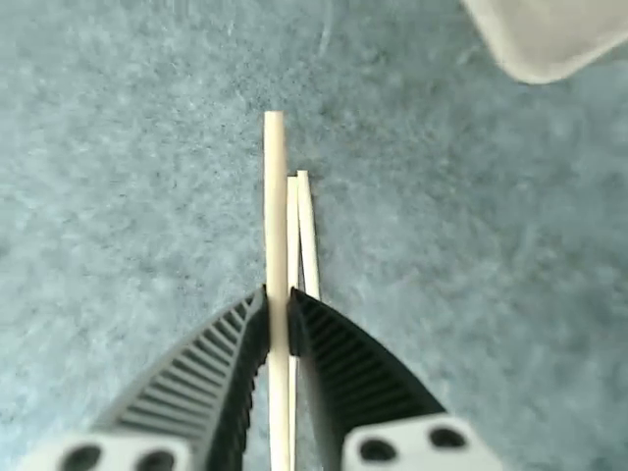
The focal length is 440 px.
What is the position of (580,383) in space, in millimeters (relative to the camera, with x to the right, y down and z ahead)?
(109, 59, 180)

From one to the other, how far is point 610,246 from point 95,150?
22.0 centimetres

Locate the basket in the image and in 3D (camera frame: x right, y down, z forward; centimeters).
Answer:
[549, 33], at (8.5, -7.3, 15.9)

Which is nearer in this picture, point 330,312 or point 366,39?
point 330,312

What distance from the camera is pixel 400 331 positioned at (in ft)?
0.628

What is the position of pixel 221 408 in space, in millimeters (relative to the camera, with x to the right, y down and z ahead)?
(-18, 33, 86)

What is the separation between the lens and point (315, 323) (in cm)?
11.6

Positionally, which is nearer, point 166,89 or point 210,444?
point 210,444

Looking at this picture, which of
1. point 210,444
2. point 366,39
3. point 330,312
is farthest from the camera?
point 366,39

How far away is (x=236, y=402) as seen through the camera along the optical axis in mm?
95

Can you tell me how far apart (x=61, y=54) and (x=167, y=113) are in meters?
0.056

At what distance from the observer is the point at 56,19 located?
0.194 m

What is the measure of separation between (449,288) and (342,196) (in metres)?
0.059

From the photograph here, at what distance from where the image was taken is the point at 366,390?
92 millimetres

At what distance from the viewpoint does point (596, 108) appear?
16.1 centimetres

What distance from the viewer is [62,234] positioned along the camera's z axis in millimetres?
217

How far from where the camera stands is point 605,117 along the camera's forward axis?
0.527ft

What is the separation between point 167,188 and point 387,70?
108mm
